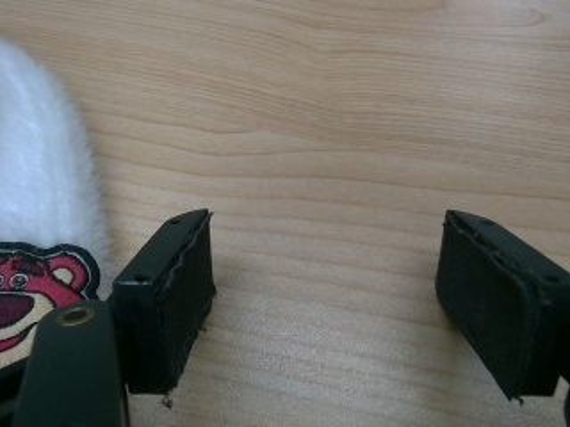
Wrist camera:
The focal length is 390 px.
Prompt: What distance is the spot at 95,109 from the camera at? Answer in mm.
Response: around 141 mm

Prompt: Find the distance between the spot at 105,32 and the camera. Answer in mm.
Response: around 164 mm

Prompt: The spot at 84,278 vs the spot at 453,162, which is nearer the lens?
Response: the spot at 84,278

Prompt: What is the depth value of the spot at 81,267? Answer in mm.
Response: around 98 mm

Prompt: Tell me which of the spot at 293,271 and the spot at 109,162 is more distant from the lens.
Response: the spot at 109,162

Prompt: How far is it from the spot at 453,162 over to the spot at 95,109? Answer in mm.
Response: around 126 mm

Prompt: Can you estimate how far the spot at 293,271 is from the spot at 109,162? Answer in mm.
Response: around 71 mm

